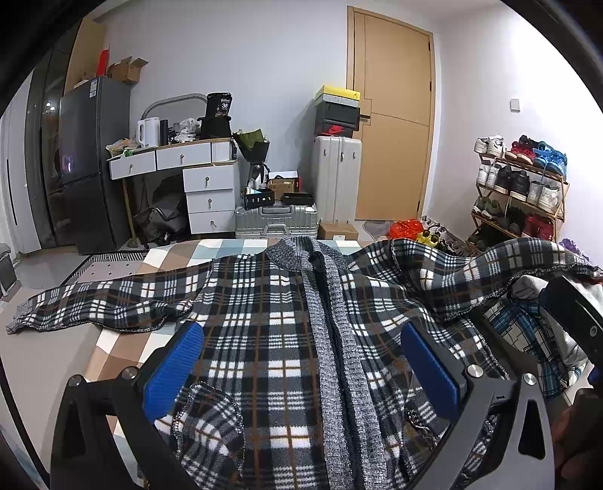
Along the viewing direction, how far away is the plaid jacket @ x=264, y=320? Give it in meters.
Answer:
0.36 meters or so.
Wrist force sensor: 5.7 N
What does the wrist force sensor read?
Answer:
The wrist force sensor reads 5.7 N.
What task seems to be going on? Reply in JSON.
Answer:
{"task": "laying out or folding a plaid jacket"}
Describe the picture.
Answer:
A black and white plaid jacket is spread out in front of a gripper with blue pads, in a room with a desk, a dark fridge, suitcases, a wooden door and a full shoe rack.
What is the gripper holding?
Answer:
Nothing clearly; its jaws are open over the jacket.
